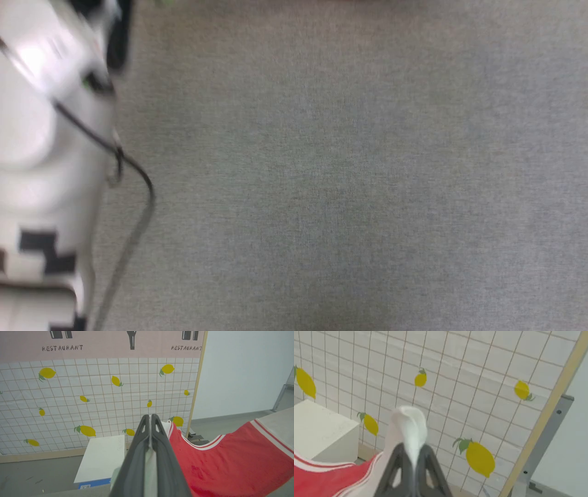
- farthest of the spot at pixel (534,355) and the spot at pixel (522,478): The spot at pixel (522,478).
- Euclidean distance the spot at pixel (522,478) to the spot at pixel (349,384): 611 millimetres.
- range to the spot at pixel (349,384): 786 millimetres.
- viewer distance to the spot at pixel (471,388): 658 millimetres.
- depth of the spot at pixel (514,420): 653 millimetres.
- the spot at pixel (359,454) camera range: 899 millimetres.
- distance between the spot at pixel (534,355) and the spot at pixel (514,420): 150 millimetres.
